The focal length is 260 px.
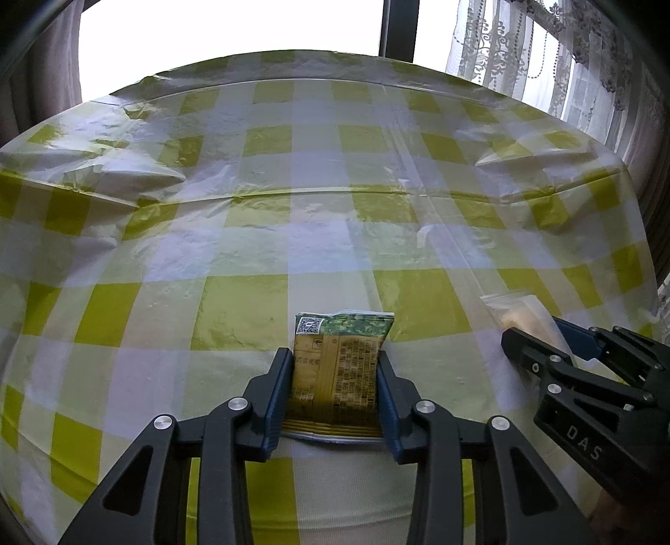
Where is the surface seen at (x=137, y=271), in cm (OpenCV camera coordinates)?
(-15.2, -1.4, 16.1)

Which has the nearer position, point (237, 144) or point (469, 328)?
point (469, 328)

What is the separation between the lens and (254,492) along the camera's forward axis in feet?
0.28

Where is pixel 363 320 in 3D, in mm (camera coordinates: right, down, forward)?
(15, 15, 122)

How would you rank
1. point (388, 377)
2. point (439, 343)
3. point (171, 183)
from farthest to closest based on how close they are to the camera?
point (171, 183)
point (439, 343)
point (388, 377)

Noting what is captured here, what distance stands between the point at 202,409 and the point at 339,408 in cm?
6.8

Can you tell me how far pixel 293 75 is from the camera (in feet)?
0.96

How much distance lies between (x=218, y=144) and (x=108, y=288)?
205mm

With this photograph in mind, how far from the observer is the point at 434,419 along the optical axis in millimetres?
68

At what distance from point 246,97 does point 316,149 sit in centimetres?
15.5

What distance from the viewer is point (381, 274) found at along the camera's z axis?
17.1 cm

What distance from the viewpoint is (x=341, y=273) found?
0.17 m

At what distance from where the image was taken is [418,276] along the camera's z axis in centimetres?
17.2

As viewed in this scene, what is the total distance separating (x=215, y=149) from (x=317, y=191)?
14.5 cm

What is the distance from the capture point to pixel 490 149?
27.7 centimetres

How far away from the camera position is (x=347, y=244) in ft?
0.62

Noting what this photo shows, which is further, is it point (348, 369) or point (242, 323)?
point (242, 323)

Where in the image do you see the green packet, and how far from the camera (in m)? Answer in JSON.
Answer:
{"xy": [341, 356], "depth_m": 0.110}
